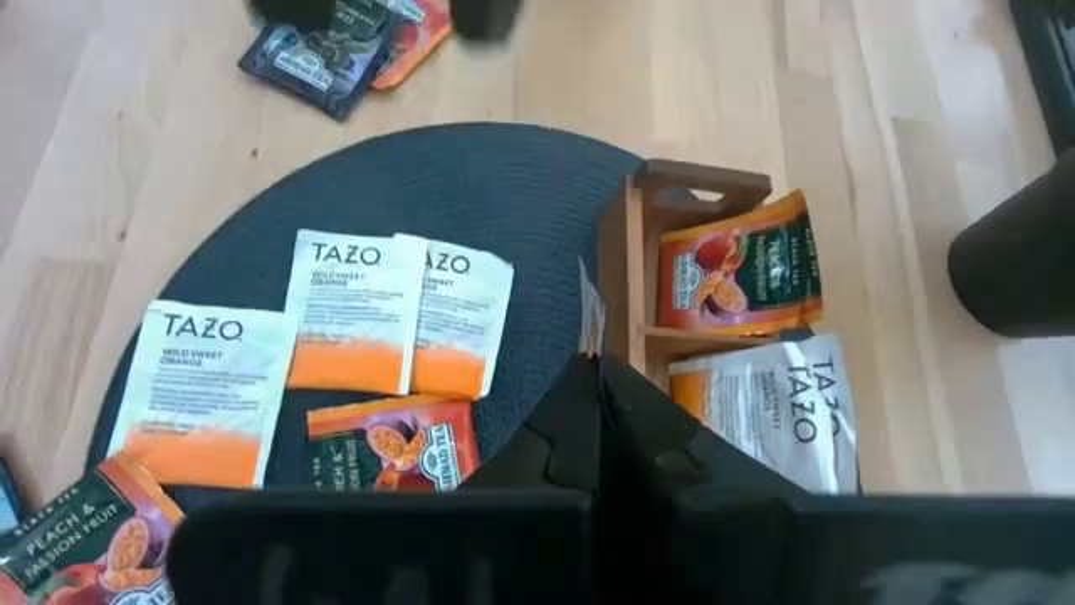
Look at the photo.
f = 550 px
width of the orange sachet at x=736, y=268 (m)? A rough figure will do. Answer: 0.08 m
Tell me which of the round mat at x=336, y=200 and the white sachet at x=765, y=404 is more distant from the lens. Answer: The round mat
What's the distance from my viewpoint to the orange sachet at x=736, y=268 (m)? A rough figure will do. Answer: 0.27 m
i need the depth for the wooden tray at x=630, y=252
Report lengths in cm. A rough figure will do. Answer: 26 cm
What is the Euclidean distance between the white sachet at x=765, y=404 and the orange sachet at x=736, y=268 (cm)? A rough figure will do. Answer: 7 cm
